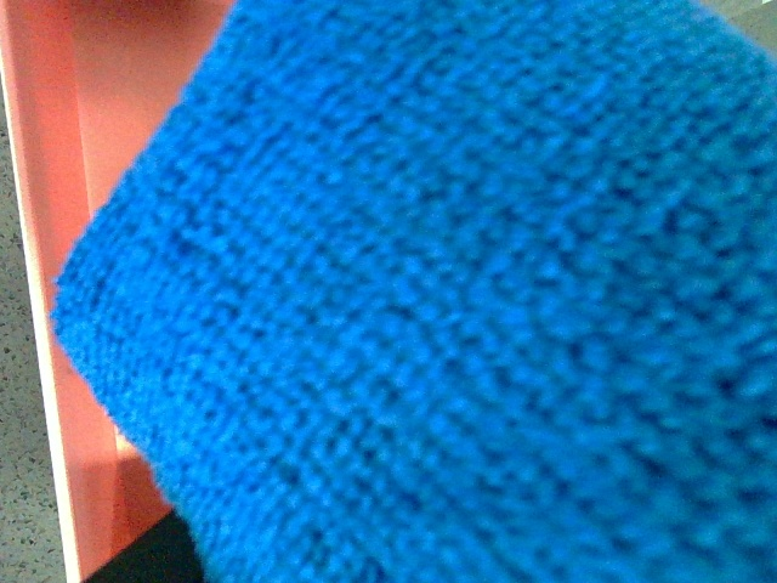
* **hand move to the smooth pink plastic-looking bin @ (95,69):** 0.153 m to the left / 0.049 m up / 0.184 m forward.
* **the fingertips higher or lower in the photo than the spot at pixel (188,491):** Higher.
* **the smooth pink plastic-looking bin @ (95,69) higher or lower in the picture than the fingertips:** Higher.
